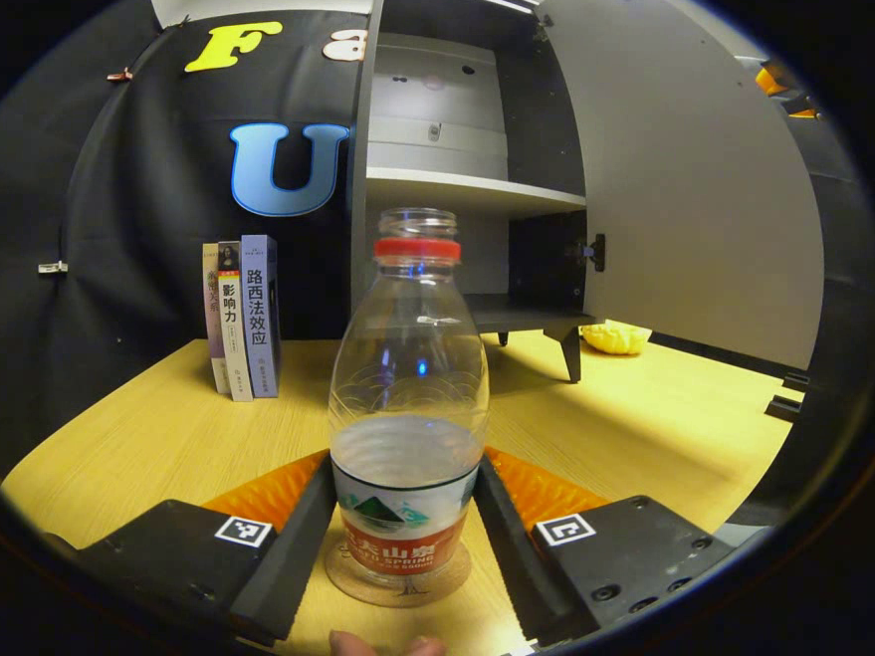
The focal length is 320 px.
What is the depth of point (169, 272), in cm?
63.5
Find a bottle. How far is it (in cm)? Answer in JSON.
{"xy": [411, 370], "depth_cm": 9.9}
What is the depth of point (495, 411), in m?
0.395
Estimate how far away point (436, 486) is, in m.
0.095
